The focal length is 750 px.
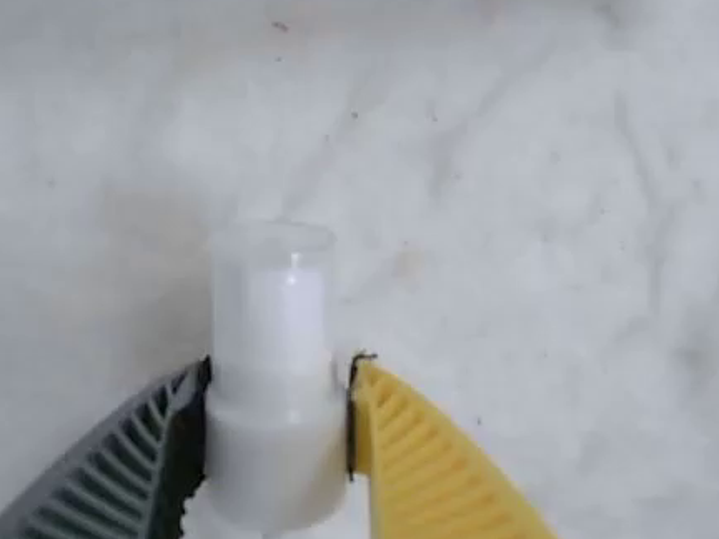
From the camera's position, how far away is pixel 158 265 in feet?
0.529

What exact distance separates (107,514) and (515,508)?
0.053 metres

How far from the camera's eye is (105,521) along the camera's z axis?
93 millimetres

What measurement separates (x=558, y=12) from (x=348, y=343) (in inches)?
3.39

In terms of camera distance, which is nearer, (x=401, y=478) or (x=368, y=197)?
(x=401, y=478)

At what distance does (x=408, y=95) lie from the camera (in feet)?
0.553

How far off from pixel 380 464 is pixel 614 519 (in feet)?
0.295

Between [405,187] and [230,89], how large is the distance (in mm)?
45

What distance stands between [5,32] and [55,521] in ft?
0.357

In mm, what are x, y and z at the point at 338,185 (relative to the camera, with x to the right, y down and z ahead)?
(-5, -19, 169)

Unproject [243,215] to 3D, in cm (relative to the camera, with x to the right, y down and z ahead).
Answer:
(-2.5, -1.2, 16.4)

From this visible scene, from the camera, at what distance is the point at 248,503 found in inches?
4.97

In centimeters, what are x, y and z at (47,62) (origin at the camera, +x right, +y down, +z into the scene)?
(-6.7, -4.5, 15.7)

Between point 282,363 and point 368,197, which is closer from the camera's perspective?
point 282,363

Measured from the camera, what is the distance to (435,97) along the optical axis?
16.9cm

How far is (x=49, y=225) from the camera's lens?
0.522 ft

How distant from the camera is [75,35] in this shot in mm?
157

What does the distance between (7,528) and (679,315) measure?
0.481 ft

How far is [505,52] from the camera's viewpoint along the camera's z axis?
0.556ft

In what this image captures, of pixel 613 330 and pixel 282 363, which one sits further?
pixel 613 330

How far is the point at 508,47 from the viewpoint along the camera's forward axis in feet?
0.556
